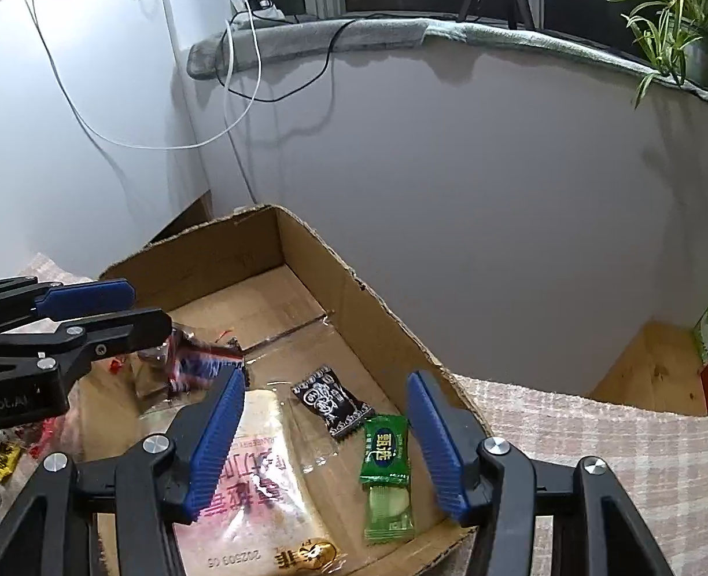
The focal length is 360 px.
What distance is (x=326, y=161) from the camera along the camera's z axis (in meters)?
0.584

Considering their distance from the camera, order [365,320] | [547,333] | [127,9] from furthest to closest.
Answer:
[547,333], [127,9], [365,320]

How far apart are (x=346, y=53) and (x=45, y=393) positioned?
0.534m

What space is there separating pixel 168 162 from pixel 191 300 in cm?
44.8

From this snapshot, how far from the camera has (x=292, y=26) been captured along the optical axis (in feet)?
1.417

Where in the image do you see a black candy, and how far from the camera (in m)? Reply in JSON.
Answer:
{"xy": [332, 399], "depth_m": 0.204}

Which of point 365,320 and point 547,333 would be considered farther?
point 547,333

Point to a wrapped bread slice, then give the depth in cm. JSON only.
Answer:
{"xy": [257, 492], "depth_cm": 13.7}

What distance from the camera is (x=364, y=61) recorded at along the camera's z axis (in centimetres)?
44.5

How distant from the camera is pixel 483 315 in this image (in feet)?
2.244

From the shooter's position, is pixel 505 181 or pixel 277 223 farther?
pixel 505 181

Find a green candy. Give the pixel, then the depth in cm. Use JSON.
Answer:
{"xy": [386, 463], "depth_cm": 17.1}

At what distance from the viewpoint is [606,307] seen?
1.839ft

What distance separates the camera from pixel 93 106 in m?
0.389

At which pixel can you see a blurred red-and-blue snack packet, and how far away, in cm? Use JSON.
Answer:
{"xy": [194, 362], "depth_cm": 18.8}

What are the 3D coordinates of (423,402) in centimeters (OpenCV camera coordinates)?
(2.2, 3.4, 10.3)

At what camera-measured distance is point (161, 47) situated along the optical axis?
1.535ft

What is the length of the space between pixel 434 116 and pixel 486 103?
0.081 metres

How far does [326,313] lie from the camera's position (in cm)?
26.0

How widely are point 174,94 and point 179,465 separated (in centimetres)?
69.4

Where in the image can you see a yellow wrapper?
[3, 457]

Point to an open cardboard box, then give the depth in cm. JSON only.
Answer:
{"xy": [356, 301], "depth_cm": 21.4}

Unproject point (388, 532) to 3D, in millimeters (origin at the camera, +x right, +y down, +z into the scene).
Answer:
(20, 122, 148)
